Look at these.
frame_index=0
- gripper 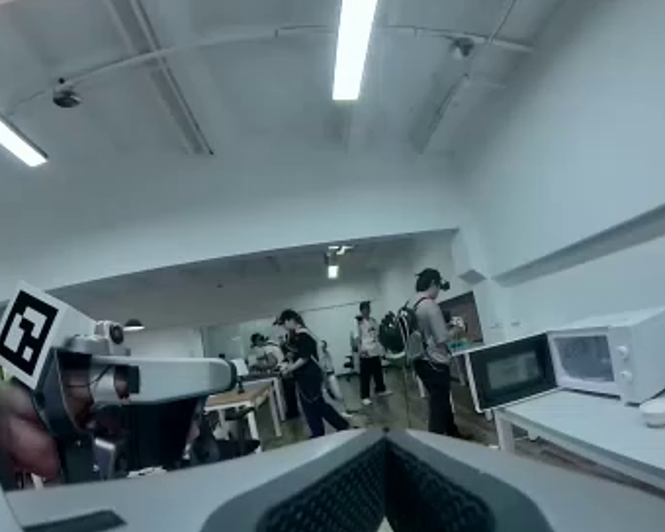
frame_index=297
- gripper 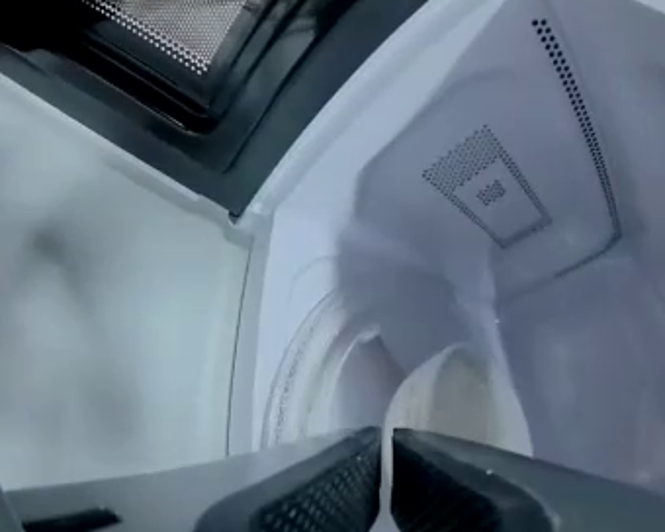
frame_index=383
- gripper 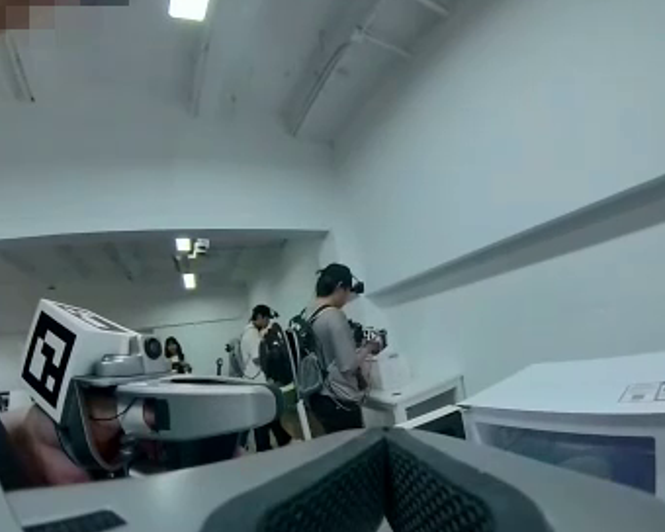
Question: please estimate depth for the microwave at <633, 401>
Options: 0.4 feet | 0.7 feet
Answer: 0.7 feet

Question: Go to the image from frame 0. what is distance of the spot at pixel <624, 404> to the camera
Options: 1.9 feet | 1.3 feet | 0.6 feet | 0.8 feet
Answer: 1.9 feet

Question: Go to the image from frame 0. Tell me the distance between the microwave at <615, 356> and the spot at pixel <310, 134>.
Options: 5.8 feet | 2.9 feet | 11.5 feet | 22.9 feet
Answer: 11.5 feet

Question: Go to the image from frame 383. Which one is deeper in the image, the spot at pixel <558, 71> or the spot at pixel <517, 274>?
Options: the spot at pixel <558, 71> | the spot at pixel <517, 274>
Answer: the spot at pixel <517, 274>

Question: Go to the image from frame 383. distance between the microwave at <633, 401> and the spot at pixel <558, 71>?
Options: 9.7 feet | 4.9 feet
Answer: 4.9 feet

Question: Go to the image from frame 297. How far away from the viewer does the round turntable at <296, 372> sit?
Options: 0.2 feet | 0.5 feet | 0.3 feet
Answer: 0.5 feet

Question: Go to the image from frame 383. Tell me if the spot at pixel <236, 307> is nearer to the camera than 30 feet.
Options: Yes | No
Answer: Yes

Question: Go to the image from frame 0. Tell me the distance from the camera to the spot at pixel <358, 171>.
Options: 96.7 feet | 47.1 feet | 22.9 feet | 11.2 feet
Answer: 11.2 feet

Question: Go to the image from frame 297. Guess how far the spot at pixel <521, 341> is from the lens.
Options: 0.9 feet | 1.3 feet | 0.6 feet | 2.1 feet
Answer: 0.9 feet

